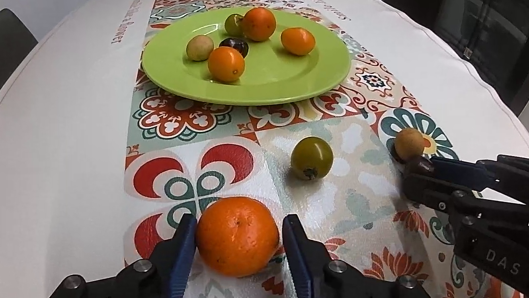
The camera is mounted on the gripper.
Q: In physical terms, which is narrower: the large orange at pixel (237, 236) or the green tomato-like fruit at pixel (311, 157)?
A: green tomato-like fruit
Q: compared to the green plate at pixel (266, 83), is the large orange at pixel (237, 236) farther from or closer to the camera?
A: closer
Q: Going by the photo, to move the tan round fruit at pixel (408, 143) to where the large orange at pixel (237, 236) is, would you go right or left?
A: left
